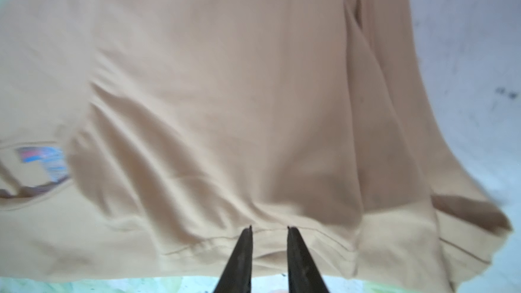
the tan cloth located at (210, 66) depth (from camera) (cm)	9.9
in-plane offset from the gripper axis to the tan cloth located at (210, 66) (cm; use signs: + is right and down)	-2.8, -6.7
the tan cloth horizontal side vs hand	left
